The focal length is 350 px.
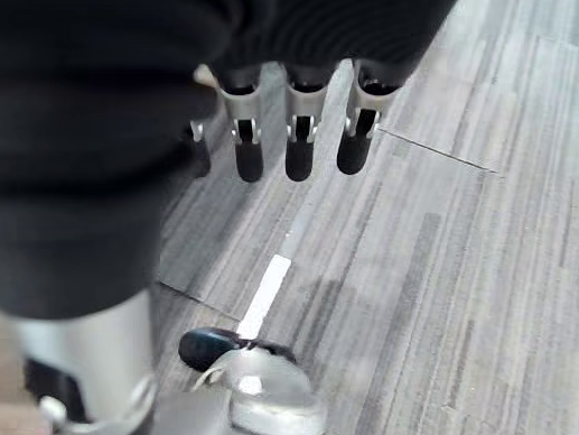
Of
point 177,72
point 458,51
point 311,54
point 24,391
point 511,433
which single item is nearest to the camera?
point 177,72

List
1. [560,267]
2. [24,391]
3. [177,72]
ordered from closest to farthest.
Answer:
[177,72] < [24,391] < [560,267]

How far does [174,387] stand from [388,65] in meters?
0.572

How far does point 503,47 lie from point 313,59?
951 mm

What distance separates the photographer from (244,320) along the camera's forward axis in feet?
1.896

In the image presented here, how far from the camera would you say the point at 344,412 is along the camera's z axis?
0.517m

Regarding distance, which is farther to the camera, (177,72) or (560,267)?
(560,267)

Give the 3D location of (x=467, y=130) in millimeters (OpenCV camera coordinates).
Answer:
(363, -175, 730)

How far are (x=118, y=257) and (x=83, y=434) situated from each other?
0.054 m

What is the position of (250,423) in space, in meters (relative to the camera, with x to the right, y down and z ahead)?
(-0.024, 0.127, 0.206)

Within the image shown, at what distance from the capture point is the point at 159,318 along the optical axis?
0.578m

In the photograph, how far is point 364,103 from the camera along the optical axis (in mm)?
145

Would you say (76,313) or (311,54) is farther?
(311,54)

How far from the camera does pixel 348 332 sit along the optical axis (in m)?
0.568

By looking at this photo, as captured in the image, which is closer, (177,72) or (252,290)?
(177,72)

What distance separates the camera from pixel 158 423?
143mm

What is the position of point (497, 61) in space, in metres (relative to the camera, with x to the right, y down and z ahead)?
(0.463, -0.344, 0.810)

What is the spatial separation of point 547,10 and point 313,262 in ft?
2.808

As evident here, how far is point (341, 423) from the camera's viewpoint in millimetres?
510

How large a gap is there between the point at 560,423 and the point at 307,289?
435mm

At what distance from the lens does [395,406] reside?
0.518 m

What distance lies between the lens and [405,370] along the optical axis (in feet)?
1.770

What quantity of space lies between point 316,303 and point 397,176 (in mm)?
295
